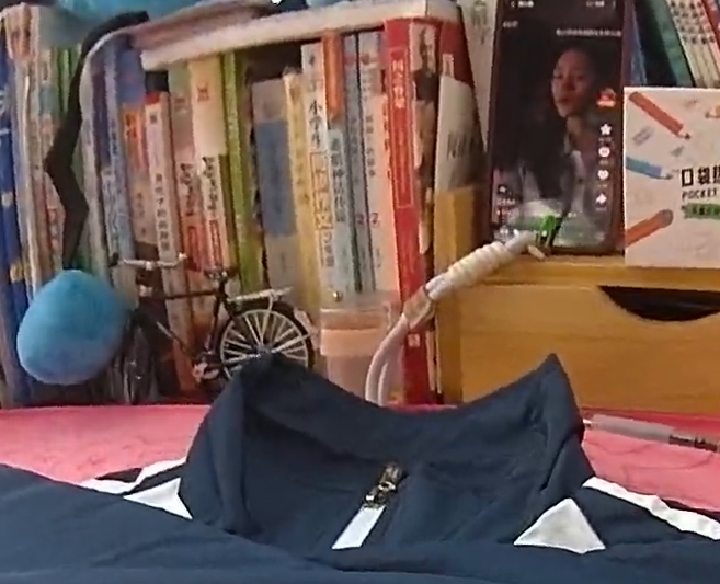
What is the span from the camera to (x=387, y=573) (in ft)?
0.843

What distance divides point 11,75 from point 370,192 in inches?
11.02

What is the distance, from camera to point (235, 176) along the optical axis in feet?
1.776

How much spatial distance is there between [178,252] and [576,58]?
0.936 ft

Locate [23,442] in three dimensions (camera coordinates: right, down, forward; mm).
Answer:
(-233, 87, 522)

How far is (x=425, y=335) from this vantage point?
47.0 centimetres

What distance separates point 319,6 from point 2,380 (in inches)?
13.70

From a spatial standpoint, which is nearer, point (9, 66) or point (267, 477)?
point (267, 477)

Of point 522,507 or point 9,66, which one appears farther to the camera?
point 9,66

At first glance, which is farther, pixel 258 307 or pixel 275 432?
pixel 258 307

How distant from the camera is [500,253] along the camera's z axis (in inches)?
17.25

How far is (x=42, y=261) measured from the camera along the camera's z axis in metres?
0.569

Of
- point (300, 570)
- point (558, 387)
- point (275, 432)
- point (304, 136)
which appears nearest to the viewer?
point (300, 570)

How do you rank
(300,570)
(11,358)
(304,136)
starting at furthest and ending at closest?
(11,358), (304,136), (300,570)

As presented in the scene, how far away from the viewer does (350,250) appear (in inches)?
20.39

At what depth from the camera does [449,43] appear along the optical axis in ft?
1.581

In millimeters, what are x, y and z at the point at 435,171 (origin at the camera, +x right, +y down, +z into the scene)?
(41, -69, 467)

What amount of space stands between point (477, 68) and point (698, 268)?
0.191 metres

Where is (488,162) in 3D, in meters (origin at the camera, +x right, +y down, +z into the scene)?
(0.072, -0.077, 0.476)

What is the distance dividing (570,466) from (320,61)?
30.9cm

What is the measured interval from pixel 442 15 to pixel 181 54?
0.170 metres

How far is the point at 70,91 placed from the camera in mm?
543

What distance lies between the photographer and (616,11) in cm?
44.5
